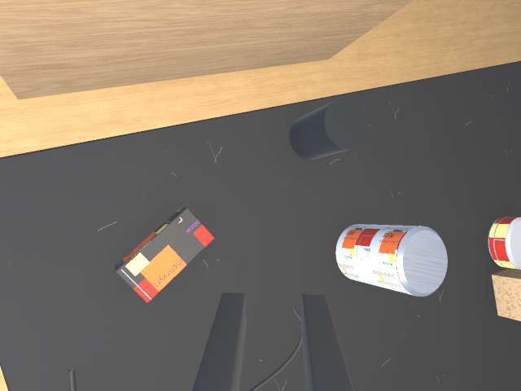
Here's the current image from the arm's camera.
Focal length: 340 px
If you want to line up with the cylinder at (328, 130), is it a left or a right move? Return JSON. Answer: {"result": "right"}
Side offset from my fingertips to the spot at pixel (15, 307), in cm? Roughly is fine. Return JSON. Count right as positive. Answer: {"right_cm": -23}
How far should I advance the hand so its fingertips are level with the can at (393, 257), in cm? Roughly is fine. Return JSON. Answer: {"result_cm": 22}
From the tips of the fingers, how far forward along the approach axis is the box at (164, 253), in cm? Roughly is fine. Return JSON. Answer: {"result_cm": 19}
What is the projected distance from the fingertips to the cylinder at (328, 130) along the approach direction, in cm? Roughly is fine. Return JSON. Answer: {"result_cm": 27}
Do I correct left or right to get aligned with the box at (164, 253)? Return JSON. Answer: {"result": "left"}
